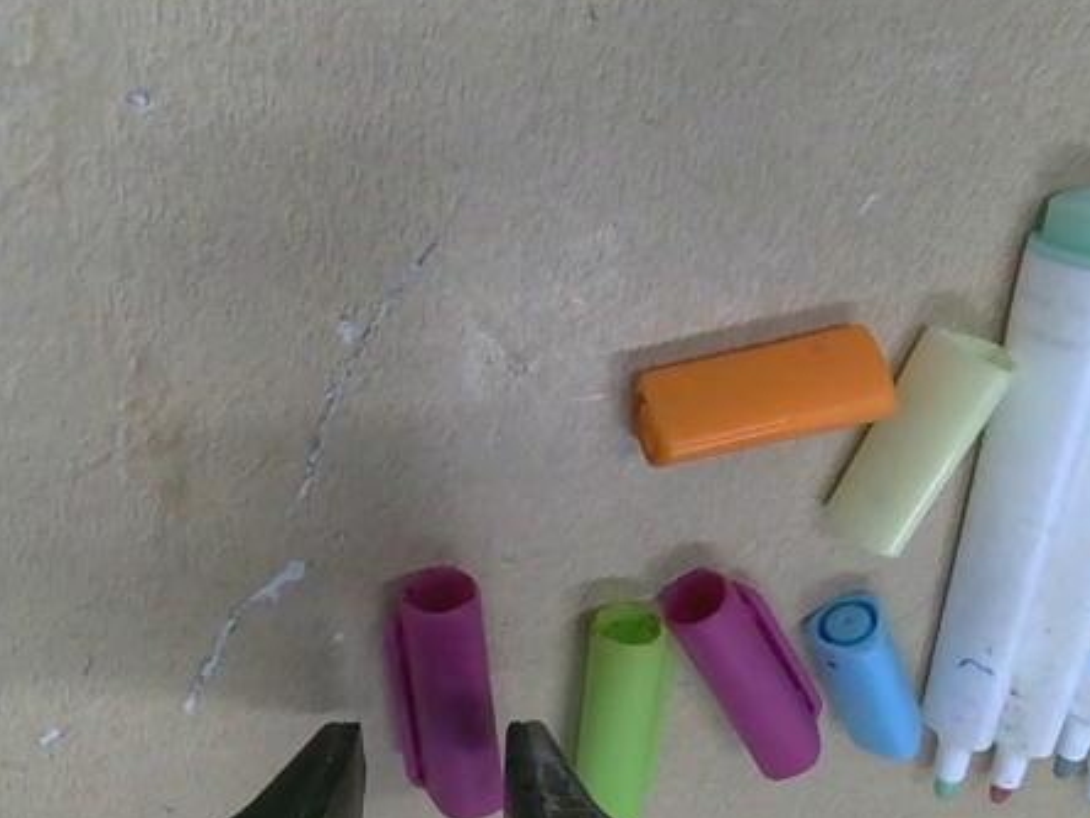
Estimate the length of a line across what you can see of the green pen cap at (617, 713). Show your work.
Actual size: about 1.2 cm
Endpoints: (582, 709), (663, 719)
Size in the image = sqrt((663 - 582)^2 + (719 - 709)^2) = 82 px
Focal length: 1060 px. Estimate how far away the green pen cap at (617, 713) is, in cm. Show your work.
Distance = focal length * actual size / size in the image = 1060 * 1.2 / 82 = 15.5 cm
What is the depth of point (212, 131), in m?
0.106
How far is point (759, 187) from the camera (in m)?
0.122
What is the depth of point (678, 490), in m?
0.147
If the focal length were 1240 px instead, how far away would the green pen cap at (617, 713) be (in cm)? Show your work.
Distance = focal length * actual size / size in the image = 1240 * 1.2 / 82 = 18.1 cm
